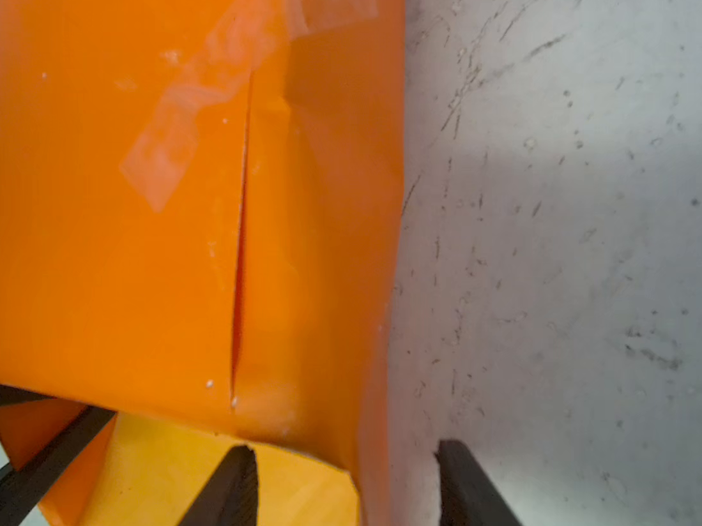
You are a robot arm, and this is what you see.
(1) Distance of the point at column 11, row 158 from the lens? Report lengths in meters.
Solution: 0.125 m
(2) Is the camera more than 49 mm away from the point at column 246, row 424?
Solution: yep
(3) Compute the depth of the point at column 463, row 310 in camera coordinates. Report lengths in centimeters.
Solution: 14.7 cm
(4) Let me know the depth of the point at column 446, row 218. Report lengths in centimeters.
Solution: 15.1 cm
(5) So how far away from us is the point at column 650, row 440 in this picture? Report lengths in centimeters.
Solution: 12.4 cm
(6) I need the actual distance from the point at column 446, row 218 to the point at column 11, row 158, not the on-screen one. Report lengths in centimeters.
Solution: 13.9 cm
